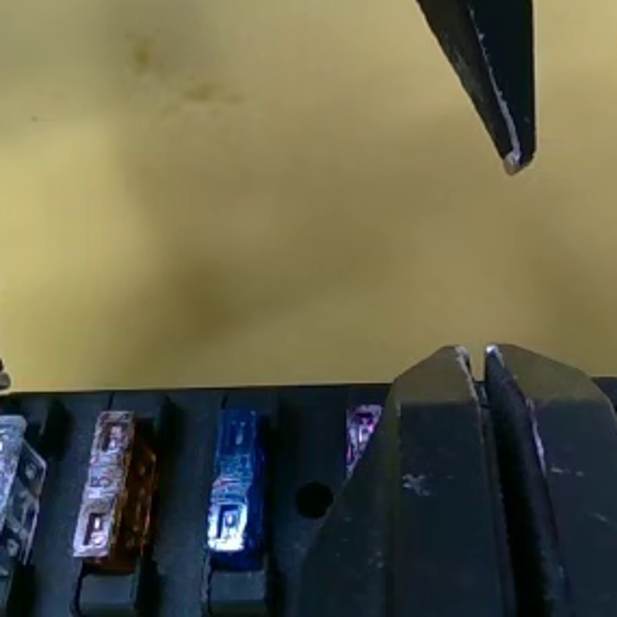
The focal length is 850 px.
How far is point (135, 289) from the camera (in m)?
0.159
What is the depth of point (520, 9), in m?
0.114
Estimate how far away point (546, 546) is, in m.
0.064
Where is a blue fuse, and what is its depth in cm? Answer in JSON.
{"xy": [237, 488], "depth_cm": 11.2}
